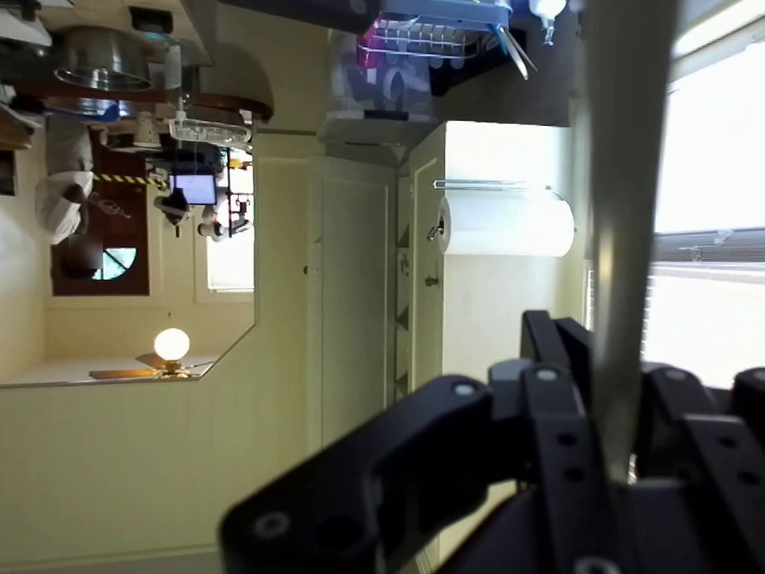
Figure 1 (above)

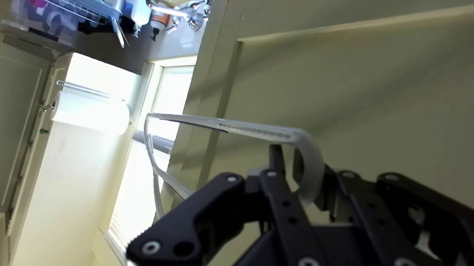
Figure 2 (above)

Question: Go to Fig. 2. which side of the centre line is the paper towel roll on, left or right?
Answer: Left.

